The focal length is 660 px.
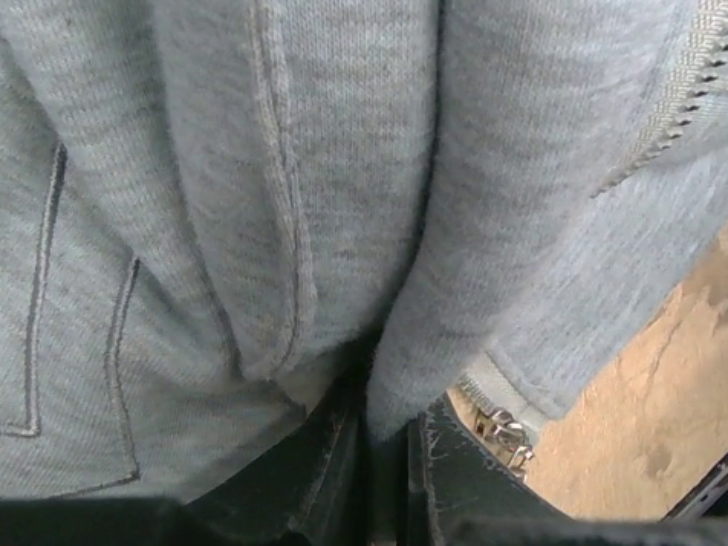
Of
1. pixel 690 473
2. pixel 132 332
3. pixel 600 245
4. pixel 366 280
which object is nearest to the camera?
pixel 366 280

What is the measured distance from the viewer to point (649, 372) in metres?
0.217

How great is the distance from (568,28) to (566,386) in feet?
0.389

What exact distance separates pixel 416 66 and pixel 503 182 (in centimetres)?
1.9

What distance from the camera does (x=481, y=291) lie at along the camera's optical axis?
98 mm

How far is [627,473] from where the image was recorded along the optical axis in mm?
219

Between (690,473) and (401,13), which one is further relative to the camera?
(690,473)

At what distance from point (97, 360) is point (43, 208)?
1.15 inches

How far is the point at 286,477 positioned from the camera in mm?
84

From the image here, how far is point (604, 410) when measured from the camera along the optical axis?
20.9 cm

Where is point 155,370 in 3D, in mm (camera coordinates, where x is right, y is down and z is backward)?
(-39, 19, -129)

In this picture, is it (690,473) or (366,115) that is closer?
(366,115)

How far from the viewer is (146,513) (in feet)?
0.116

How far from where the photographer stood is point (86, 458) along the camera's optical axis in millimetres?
132

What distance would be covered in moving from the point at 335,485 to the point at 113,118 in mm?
70

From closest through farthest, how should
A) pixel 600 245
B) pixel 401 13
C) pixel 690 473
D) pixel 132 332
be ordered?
pixel 401 13, pixel 132 332, pixel 600 245, pixel 690 473

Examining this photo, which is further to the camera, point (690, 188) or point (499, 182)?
point (690, 188)

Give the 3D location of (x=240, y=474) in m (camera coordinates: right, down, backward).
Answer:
(-0.016, 0.026, -0.087)

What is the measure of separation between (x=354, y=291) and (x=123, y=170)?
0.044 metres

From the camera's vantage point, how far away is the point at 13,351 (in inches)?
4.90

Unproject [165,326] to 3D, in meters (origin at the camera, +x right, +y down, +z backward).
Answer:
(-0.037, 0.010, -0.127)

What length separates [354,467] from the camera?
0.088 m

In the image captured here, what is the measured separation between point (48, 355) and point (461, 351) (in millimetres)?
76
